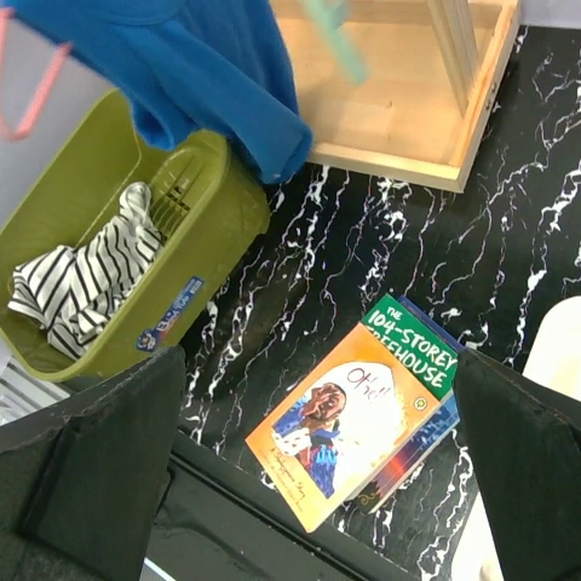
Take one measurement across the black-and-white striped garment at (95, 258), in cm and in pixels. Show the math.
Actual size ≈ 25.4 cm
Opposite edges: (39, 322), (151, 196)
Apparent size = sqrt((151 - 39)^2 + (322 - 196)^2) = 169 px
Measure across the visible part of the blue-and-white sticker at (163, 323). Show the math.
Actual size ≈ 12.2 cm
Opposite edges: (140, 350), (202, 279)
Apparent size = sqrt((202 - 140)^2 + (350 - 279)^2) = 94 px
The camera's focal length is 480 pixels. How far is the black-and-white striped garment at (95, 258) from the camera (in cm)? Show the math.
Distance from the camera = focal length * actual size / apparent size = 480 * 25.4 / 169 = 72.1 cm
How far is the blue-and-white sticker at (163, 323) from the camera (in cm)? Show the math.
Distance from the camera = focal length * actual size / apparent size = 480 * 12.2 / 94 = 62.3 cm
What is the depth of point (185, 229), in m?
0.54
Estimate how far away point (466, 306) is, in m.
0.57
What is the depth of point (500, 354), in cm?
54.0
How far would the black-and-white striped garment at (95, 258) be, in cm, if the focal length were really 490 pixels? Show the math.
Distance from the camera = focal length * actual size / apparent size = 490 * 25.4 / 169 = 73.6 cm
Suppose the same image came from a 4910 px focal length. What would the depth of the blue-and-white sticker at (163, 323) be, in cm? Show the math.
Distance from the camera = focal length * actual size / apparent size = 4910 * 12.2 / 94 = 637.3 cm
